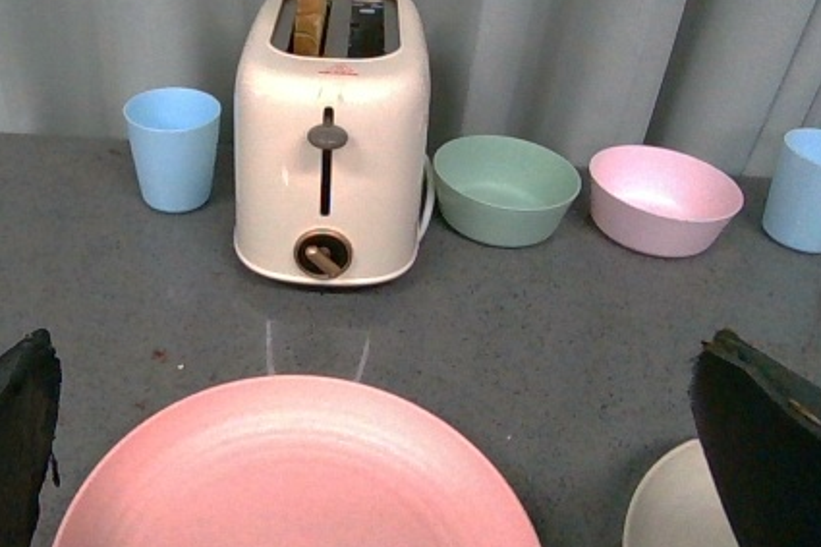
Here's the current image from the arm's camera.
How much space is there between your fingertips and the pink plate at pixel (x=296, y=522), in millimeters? My estimate: 334 mm.
